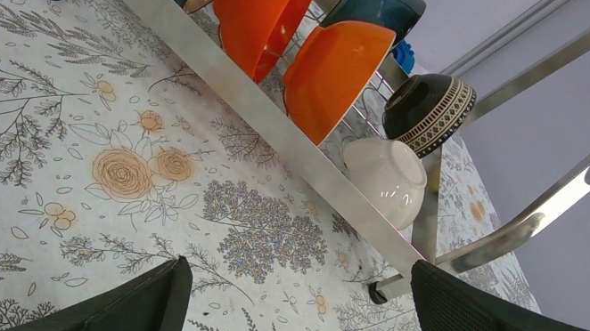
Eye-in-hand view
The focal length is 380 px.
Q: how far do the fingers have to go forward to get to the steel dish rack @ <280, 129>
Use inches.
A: Estimated 6.0 in.
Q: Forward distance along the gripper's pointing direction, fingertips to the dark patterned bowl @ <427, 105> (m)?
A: I'd say 0.272 m.
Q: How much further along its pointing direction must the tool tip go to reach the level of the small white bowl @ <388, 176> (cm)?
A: Around 16.4 cm to go.
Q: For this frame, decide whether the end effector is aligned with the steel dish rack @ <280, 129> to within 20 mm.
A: Nope.
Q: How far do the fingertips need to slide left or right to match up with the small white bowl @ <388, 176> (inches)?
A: About 3.0 in to the right.
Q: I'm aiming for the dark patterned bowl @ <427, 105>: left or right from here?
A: Hmm, right.
